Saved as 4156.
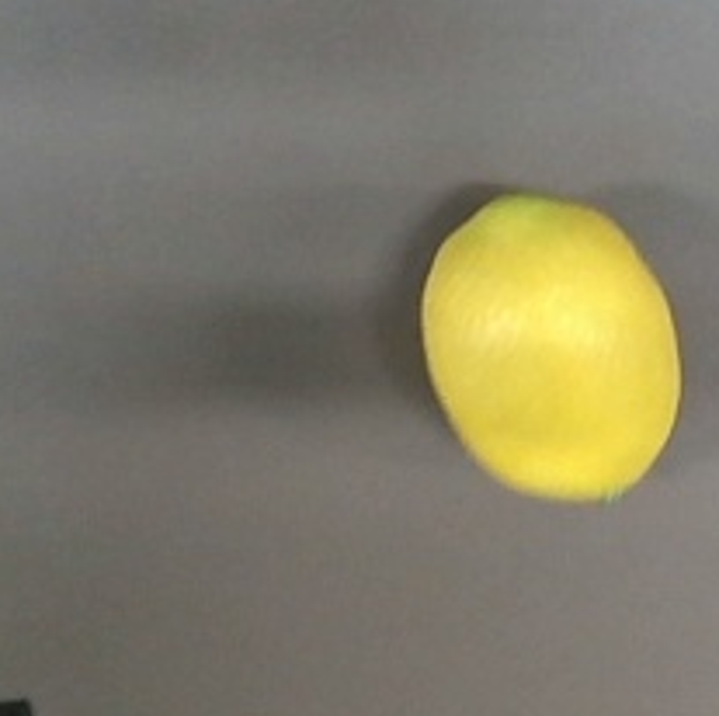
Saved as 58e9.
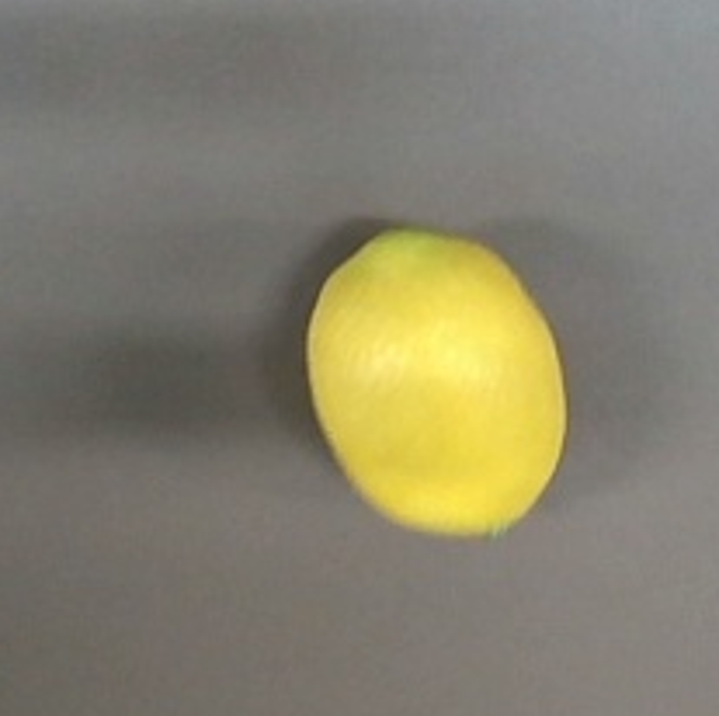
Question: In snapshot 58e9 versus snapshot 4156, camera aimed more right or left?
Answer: right

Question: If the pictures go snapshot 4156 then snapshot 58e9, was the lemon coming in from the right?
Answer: yes

